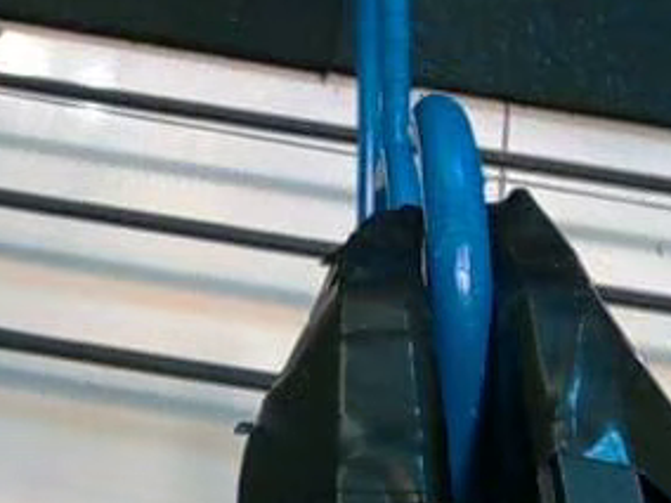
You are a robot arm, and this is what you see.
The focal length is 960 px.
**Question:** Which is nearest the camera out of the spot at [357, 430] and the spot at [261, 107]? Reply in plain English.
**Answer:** Going with the spot at [357, 430].

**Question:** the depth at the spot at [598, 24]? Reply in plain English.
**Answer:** Roughly 942 millimetres.

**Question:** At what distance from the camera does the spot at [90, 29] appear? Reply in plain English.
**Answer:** About 910 millimetres.

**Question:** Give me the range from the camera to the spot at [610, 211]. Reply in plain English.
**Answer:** It's roughly 883 millimetres from the lens.

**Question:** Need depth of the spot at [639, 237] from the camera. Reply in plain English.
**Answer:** That's 876 millimetres.

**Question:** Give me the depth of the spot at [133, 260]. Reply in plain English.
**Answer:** It's 841 millimetres away.

